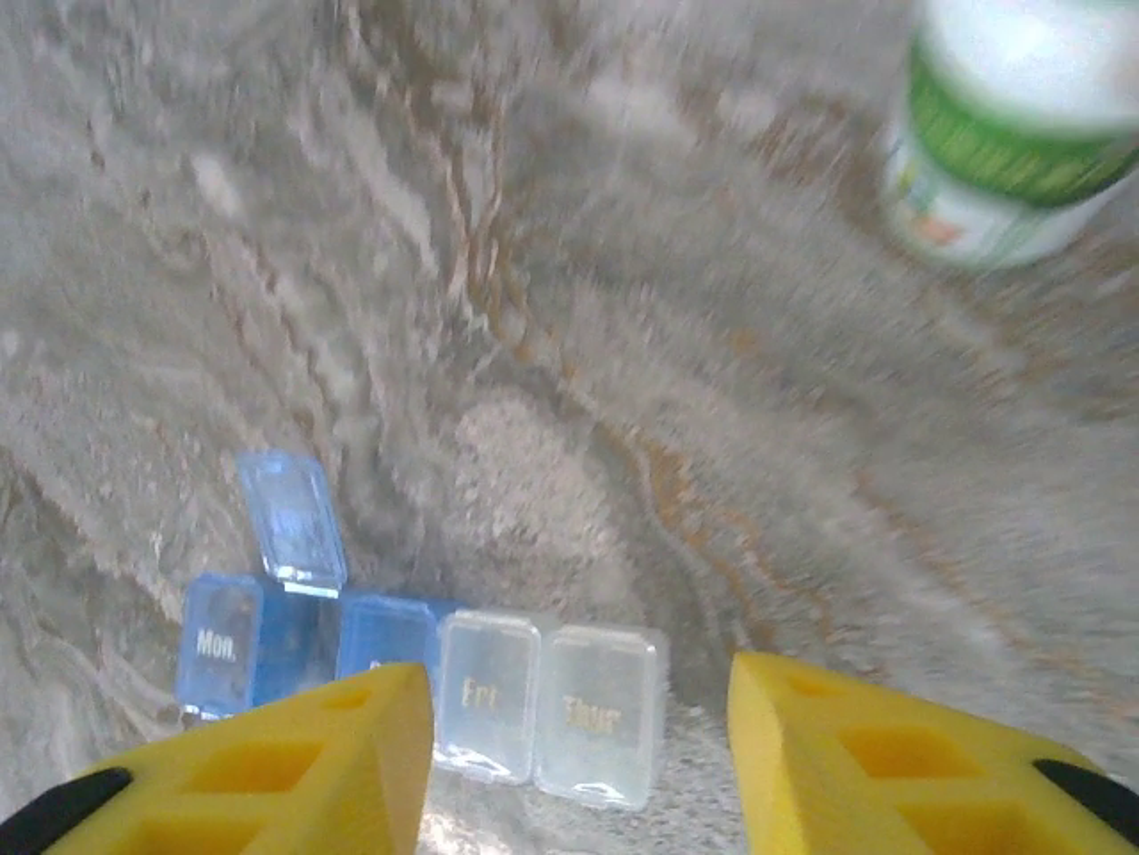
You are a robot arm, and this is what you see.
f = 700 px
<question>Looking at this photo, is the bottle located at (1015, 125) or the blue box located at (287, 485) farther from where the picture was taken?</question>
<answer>the blue box</answer>
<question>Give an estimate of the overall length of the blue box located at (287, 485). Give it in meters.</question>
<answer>0.041 meters</answer>
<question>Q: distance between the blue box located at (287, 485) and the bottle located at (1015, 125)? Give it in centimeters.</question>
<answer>18.1 centimeters</answer>
